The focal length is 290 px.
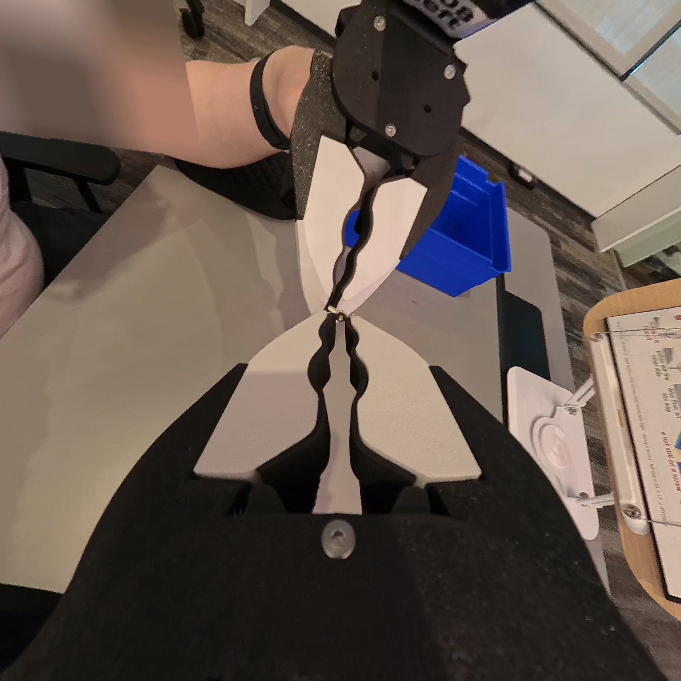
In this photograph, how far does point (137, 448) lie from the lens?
0.257 meters

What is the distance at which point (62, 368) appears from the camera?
0.257 metres

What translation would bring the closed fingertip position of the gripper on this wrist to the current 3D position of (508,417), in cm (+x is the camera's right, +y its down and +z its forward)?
(25.7, 12.7, 29.2)

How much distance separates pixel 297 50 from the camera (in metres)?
0.190

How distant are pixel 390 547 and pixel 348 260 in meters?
0.145

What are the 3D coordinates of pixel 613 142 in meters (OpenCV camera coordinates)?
(2.186, -1.586, 2.288)

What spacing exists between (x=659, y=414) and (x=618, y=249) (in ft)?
11.884

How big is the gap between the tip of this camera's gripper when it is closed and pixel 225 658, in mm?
118

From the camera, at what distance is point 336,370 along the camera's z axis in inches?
14.13

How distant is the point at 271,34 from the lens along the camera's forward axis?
189.9cm

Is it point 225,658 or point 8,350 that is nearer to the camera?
point 225,658

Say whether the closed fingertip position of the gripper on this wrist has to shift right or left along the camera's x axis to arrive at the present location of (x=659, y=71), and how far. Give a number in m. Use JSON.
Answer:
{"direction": "right", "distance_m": 2.188}

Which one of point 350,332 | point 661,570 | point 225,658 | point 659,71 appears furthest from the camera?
point 659,71

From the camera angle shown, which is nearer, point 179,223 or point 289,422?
point 289,422

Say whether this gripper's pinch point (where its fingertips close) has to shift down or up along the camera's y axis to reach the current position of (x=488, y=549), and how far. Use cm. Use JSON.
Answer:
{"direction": "down", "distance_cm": 4.5}

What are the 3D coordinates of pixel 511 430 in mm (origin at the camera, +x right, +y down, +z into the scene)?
(255, 133, 426)

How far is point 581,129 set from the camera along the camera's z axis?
2.255m

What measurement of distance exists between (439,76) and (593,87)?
3085mm

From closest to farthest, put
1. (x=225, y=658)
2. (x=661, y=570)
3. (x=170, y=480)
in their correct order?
(x=225, y=658), (x=170, y=480), (x=661, y=570)

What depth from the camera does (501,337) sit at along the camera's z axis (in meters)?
0.502

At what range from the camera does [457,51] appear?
2014 millimetres

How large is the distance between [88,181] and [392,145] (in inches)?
20.94

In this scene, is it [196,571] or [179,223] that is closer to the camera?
[196,571]

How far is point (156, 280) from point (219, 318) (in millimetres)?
79

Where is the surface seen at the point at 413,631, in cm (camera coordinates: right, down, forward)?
(1.0, 4.0, 3.9)

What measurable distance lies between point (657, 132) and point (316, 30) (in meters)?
2.690

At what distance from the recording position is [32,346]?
0.255 meters
